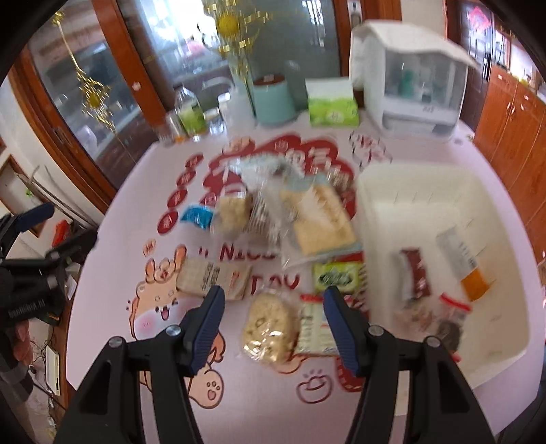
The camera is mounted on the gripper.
Find the distance between point (414, 191) and the camera.
A) 24 inches
B) 5 inches
C) 11 inches
Answer: C
What is the distance between point (414, 191) and point (295, 244), measured point to point?
A) 9 inches
B) 19 inches
C) 6 inches
D) 13 inches
Answer: A
How far away does point (185, 231) sit from the point where this was shot?
A) 25 inches
B) 71 inches
C) 42 inches
D) 15 inches
Answer: D
How much farther off is point (199, 87) than point (295, 244)?
A) 2 inches
B) 4 inches
C) 10 inches
D) 6 inches
Answer: C
Point (428, 201): less than 19 inches from camera?
A) No
B) Yes
Answer: B
